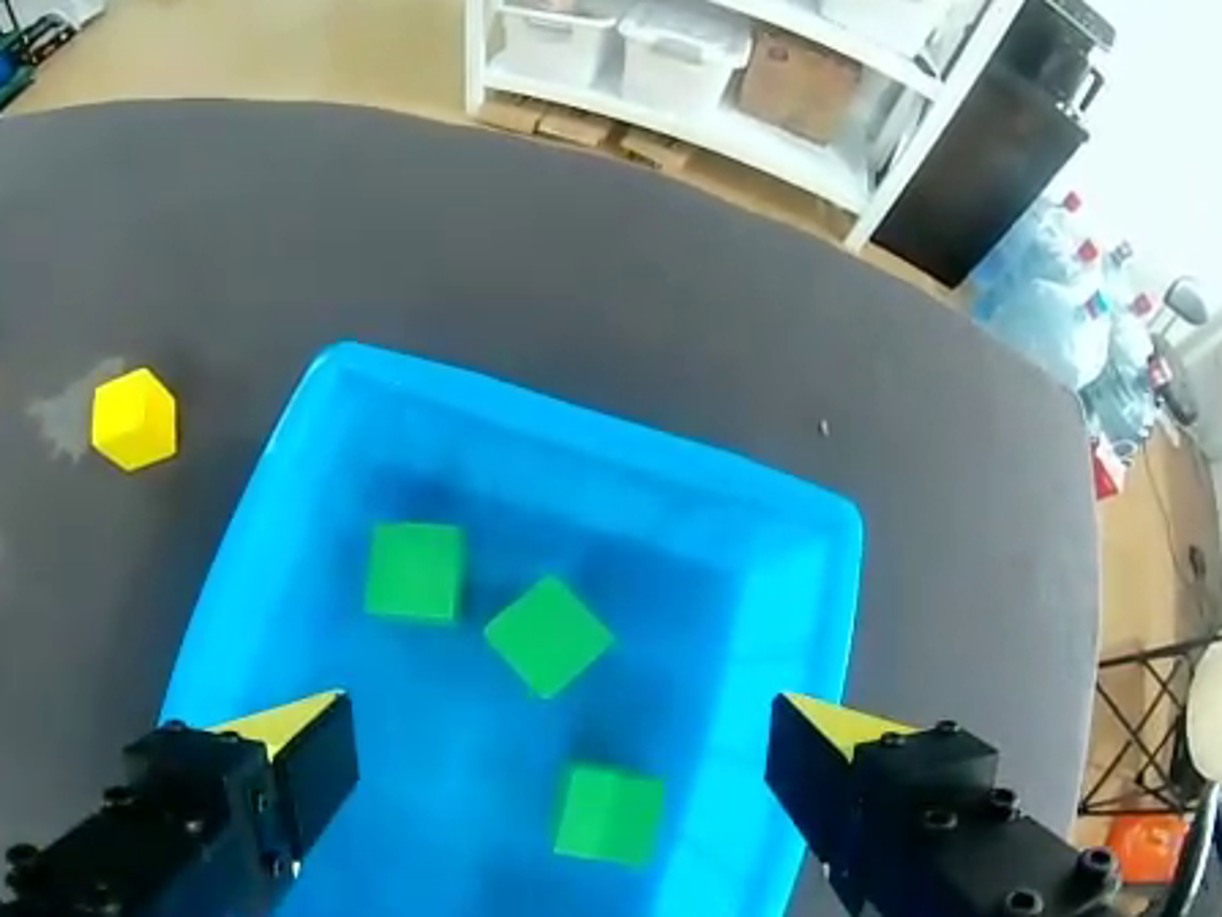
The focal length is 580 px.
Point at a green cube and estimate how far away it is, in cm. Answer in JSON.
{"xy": [549, 634], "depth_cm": 16.8}
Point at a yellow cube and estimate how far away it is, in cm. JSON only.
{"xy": [132, 408], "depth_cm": 18.3}
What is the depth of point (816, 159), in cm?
116.8
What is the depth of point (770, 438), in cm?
24.2
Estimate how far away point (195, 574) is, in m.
0.193
